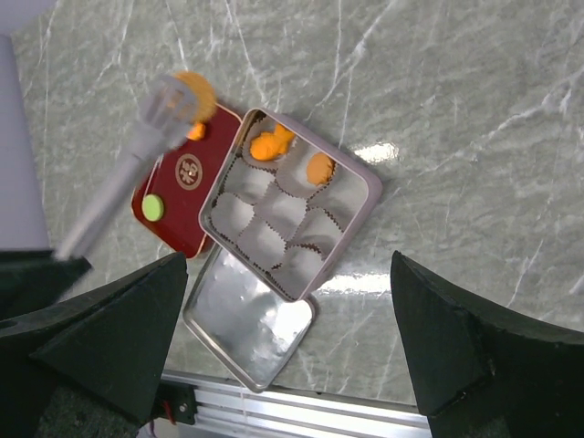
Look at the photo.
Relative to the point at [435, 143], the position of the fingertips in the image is lower.
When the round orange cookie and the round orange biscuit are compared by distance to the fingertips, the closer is the round orange cookie.
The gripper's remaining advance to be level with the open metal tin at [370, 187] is 0.186 meters.
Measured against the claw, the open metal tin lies right.
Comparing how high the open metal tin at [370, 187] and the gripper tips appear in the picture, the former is higher.
